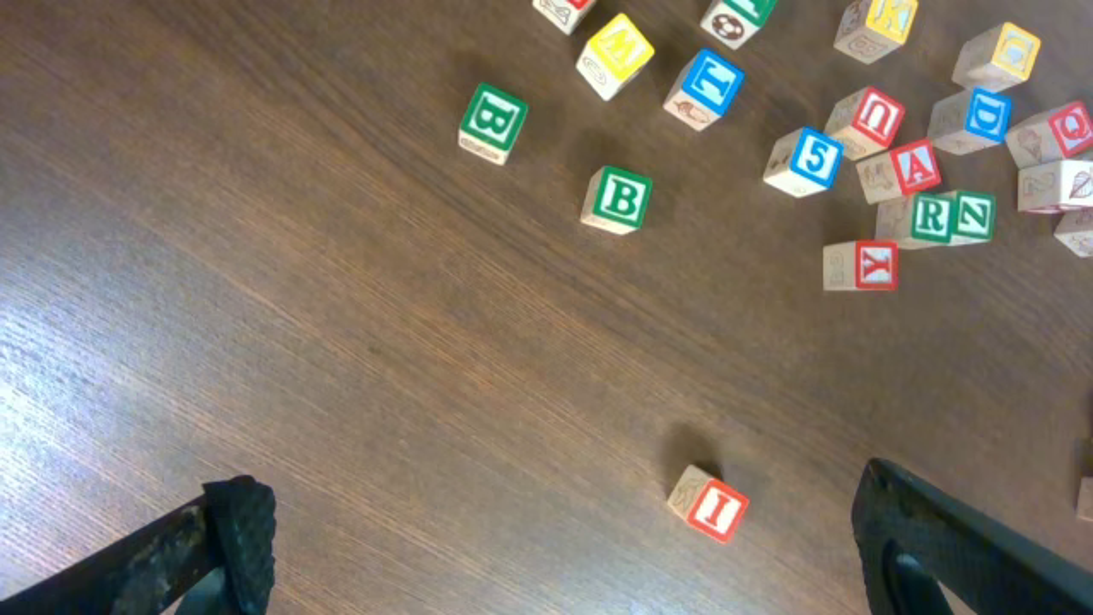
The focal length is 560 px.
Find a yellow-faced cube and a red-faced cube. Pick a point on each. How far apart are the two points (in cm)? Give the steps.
Yellow-faced cube: at (996, 60), depth ≈ 35.8 cm
Red-faced cube: at (707, 504), depth ≈ 32.8 cm
Offset across the image ≈ 34.1 cm
Depth offset = 35.8 - 32.8 = 3.0 cm
Total distance = √(offset across the image² + depth offset²) = √(34.1² + 3.0²) = 34.2 cm
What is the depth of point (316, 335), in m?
0.322
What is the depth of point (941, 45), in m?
0.387
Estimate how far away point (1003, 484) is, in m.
0.395
